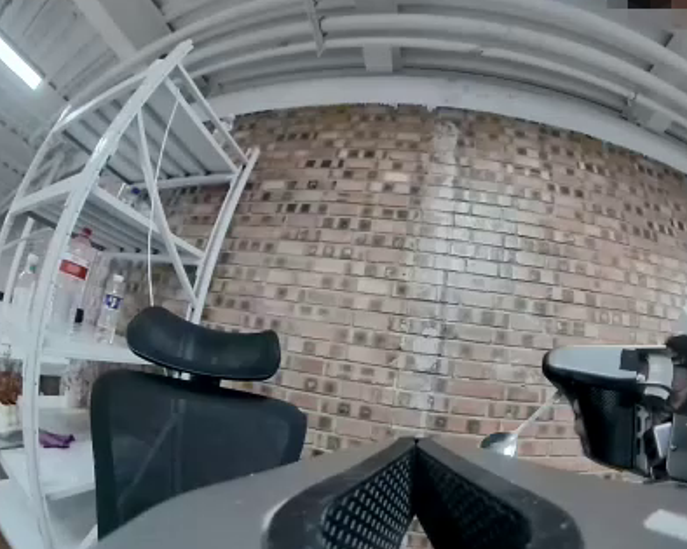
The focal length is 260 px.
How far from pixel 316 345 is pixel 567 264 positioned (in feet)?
3.170

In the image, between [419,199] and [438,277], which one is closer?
[438,277]

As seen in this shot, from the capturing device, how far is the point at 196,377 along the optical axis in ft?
1.956

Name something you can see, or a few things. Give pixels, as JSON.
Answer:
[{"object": "spoon", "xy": [504, 440]}]

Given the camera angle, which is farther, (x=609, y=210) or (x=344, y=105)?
(x=344, y=105)

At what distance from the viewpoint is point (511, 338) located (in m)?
0.724

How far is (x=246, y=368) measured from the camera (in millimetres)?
574

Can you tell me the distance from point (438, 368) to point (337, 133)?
3.659ft

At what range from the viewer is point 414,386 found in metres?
0.761

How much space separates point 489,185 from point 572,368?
38.49 inches

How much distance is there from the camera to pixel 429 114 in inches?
44.50

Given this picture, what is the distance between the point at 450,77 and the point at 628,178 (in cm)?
105.9

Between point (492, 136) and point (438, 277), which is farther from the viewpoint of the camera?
point (492, 136)

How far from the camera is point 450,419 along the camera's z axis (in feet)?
2.280

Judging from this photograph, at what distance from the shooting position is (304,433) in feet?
1.931

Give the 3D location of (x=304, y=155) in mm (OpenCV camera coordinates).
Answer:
(-191, -541, 1203)

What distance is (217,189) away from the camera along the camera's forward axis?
127.6cm

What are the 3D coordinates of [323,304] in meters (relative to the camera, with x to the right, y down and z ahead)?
(-0.072, 0.102, 0.935)
